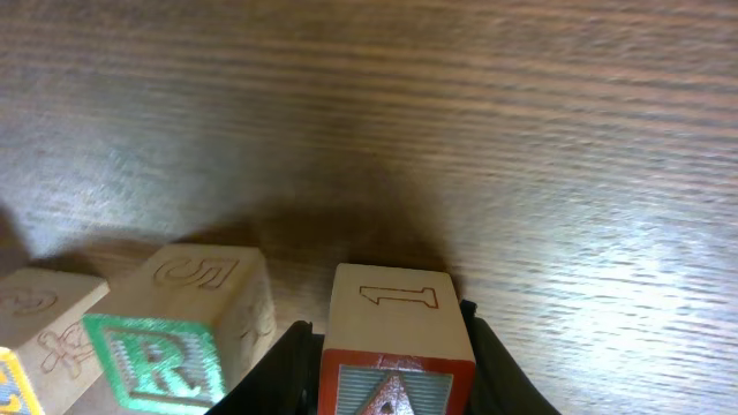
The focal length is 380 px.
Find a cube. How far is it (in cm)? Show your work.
Pixel: (398, 363)
Edges: (326, 338), (471, 348)
Apparent span = sqrt((471 - 326)^2 + (348 - 338)^2) = 145 px
Physical span ≈ 2.9 cm
Distance from the camera = focal length * physical span / apparent span = 380 * 2.9 / 145 = 7.6 cm
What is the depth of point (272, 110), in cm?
8.8
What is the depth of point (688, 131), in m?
0.08
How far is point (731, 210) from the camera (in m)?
0.08
